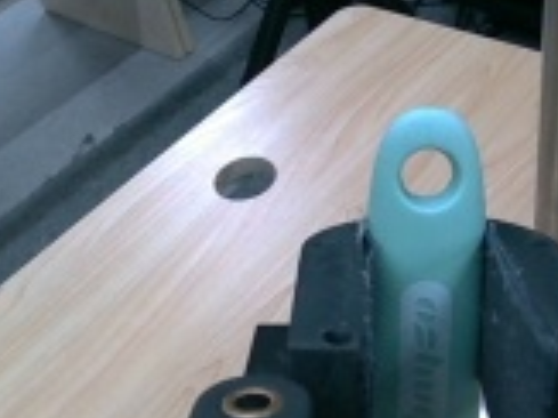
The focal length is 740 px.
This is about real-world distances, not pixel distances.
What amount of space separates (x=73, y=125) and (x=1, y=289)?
4.052ft

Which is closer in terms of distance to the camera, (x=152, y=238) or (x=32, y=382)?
(x=32, y=382)

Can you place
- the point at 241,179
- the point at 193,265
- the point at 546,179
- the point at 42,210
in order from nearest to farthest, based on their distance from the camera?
the point at 546,179 < the point at 193,265 < the point at 241,179 < the point at 42,210

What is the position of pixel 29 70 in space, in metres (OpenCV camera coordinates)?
(-0.621, -0.346, 1.939)

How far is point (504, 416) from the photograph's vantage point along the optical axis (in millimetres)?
90

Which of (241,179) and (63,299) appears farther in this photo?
(241,179)

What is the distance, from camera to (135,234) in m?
0.56

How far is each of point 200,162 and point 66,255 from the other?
126 mm

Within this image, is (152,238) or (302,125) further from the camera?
(302,125)

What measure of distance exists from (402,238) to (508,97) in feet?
1.72

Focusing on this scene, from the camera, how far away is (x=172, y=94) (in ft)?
5.75

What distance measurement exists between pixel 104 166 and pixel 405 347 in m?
1.55

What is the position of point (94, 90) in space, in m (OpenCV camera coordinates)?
(-0.432, -0.278, 1.817)

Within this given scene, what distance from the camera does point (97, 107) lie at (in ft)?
5.80

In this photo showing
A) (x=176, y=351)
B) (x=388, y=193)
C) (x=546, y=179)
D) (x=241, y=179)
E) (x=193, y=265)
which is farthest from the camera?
(x=241, y=179)

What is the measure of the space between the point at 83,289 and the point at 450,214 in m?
0.47

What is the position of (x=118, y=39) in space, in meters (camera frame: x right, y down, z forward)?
(-0.408, -0.435, 1.973)

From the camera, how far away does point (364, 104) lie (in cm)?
61.8

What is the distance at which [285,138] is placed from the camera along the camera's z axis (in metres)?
0.61

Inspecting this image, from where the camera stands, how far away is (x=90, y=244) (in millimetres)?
565

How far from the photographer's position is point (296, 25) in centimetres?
199.8

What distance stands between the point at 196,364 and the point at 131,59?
152.6 centimetres

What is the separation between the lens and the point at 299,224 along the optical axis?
535mm
